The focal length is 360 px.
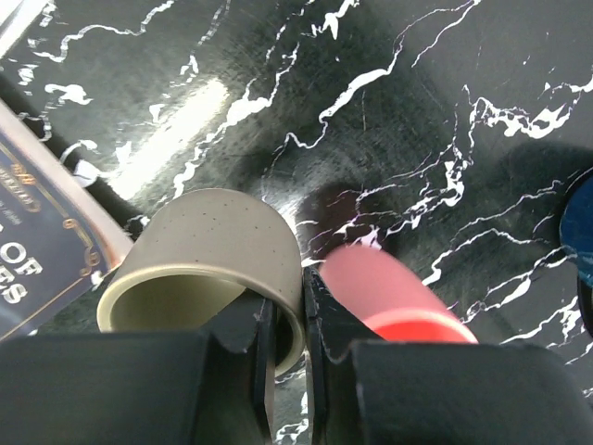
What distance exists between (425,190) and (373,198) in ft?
0.117

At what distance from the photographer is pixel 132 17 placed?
0.198 metres

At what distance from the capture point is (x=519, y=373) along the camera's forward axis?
0.104 ft

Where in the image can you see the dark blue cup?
(579, 231)

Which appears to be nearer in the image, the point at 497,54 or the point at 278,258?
the point at 278,258

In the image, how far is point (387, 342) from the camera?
0.039m

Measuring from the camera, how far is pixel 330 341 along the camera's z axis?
0.242 ft

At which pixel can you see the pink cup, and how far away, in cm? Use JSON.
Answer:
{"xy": [390, 297], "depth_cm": 16.4}

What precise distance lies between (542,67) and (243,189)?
0.201 metres

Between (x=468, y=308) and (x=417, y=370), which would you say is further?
(x=468, y=308)

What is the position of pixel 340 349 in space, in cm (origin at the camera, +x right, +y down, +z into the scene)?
(0.8, 2.3, 6.6)

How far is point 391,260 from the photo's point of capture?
0.742 feet

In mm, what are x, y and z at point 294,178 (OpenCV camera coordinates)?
(-2, -31, 235)

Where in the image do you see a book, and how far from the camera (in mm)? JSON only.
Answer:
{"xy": [38, 250], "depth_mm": 217}

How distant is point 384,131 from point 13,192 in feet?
0.734

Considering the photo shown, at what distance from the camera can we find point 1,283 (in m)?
0.223

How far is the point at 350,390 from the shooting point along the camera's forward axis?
0.048 meters

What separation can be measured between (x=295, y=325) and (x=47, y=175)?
182mm

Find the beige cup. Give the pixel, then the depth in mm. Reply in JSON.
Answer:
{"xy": [213, 250], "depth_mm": 100}

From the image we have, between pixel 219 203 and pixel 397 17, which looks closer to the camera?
pixel 219 203

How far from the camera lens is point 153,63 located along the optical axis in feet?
0.678
